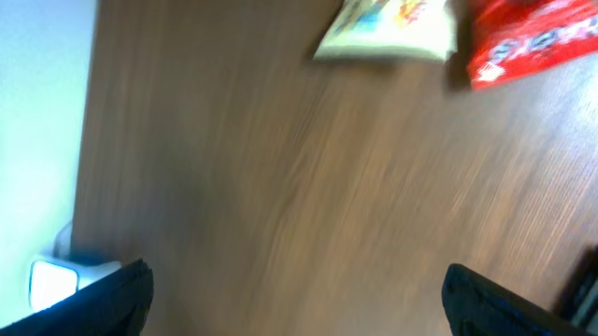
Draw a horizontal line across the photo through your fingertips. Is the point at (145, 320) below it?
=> yes
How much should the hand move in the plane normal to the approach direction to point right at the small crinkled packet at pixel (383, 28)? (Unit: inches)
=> 3 inches to the right / 3 inches up
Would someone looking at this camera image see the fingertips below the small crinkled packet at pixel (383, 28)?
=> yes
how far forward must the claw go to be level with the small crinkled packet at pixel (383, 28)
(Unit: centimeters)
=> about 24 centimeters
